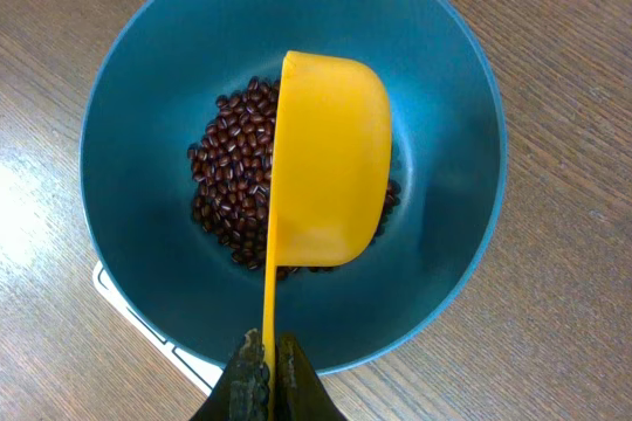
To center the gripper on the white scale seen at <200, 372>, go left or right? Left.
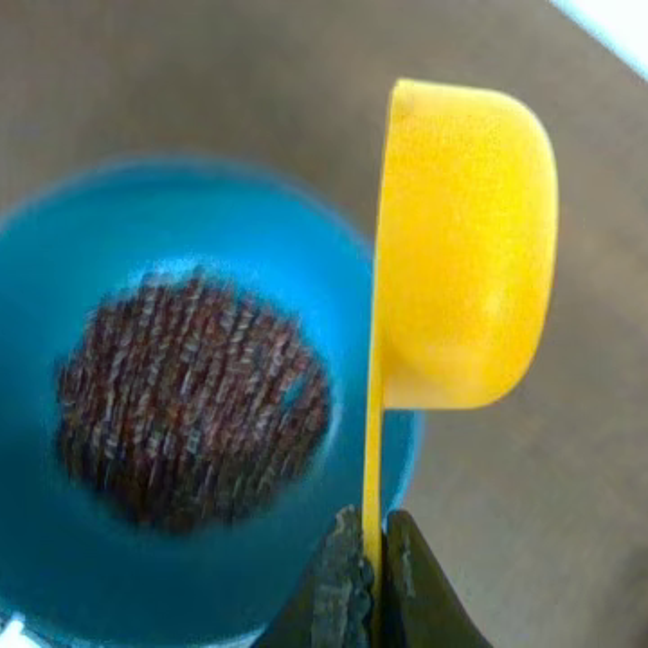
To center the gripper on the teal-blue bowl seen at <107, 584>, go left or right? Left.
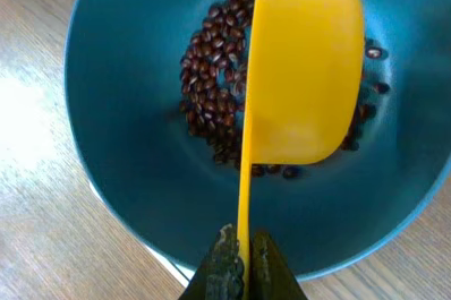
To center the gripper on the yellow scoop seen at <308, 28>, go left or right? Right.
